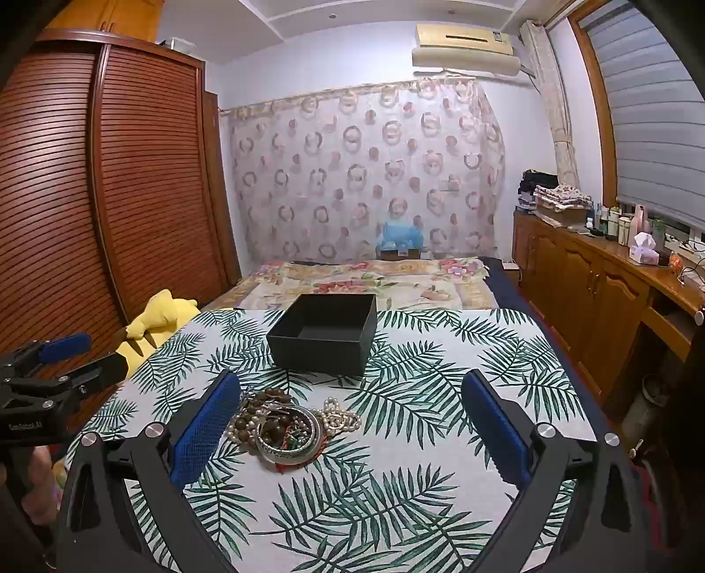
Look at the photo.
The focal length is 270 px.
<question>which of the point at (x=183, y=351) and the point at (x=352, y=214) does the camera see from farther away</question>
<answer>the point at (x=352, y=214)</answer>
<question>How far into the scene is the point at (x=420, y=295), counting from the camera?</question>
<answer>approximately 1.19m</answer>
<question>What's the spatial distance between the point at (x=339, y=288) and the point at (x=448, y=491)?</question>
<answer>approximately 1.19m</answer>
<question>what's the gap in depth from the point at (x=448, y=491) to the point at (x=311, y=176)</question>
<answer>approximately 1.89m</answer>
